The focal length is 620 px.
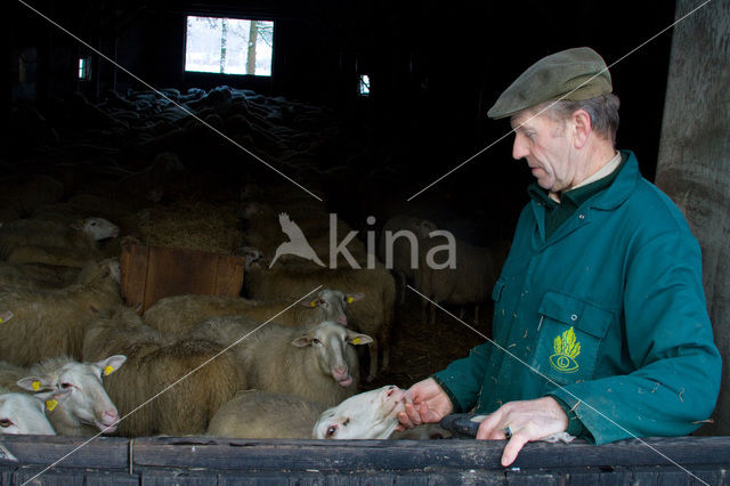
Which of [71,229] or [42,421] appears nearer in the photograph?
[42,421]

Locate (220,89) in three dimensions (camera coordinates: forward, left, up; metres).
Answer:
(30.75, 7.12, 7.57)

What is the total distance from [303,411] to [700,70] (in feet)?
8.27

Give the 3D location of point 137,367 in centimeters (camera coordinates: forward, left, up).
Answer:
(413, 151, -83)

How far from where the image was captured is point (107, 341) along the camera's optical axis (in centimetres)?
450

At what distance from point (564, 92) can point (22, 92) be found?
18.3m

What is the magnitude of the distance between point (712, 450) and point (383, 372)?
510cm

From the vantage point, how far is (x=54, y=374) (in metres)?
3.48

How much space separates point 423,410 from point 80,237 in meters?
6.15

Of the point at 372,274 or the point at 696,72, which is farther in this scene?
the point at 372,274

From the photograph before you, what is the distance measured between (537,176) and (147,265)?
14.1ft

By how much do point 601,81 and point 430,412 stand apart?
115cm

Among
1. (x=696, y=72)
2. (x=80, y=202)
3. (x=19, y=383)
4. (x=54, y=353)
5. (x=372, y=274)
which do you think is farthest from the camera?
(x=80, y=202)

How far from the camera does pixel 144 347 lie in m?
4.31

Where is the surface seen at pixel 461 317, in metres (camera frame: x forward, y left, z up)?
(8.44, -1.30, -1.01)

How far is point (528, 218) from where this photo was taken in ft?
6.93

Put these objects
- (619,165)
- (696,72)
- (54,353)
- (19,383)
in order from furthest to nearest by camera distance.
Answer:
(54,353)
(19,383)
(696,72)
(619,165)

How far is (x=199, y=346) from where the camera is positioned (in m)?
4.20

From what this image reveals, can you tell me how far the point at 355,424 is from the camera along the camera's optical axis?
2.31 meters

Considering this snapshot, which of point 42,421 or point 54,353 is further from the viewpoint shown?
point 54,353

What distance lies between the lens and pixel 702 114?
7.76 feet

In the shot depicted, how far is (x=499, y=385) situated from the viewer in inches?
76.7

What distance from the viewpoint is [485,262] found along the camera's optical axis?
8359 millimetres
